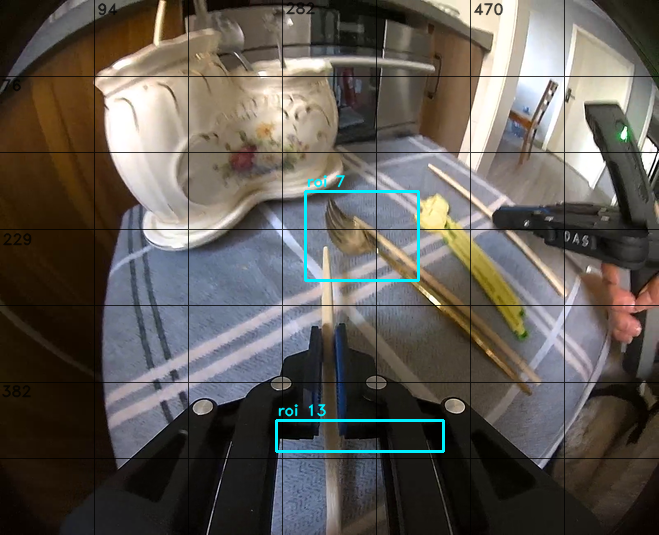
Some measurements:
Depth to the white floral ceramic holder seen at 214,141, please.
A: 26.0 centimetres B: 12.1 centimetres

B: 12.1 centimetres

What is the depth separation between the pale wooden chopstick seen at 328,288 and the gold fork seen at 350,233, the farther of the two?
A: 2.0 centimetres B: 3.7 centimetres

B: 3.7 centimetres

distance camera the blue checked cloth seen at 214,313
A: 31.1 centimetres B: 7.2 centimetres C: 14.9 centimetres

C: 14.9 centimetres

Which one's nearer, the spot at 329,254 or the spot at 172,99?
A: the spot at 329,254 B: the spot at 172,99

B: the spot at 172,99

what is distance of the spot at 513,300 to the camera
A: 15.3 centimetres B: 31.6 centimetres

A: 15.3 centimetres

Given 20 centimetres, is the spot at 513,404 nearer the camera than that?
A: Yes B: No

A: Yes

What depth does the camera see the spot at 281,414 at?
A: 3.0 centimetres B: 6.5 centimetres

B: 6.5 centimetres

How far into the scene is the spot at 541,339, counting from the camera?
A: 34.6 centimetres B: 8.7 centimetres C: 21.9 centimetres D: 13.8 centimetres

D: 13.8 centimetres

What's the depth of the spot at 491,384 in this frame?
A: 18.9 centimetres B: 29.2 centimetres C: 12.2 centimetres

C: 12.2 centimetres

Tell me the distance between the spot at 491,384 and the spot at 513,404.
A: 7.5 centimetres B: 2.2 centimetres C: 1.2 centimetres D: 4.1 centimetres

B: 2.2 centimetres

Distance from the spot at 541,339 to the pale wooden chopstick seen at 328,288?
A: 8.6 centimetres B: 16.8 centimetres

B: 16.8 centimetres

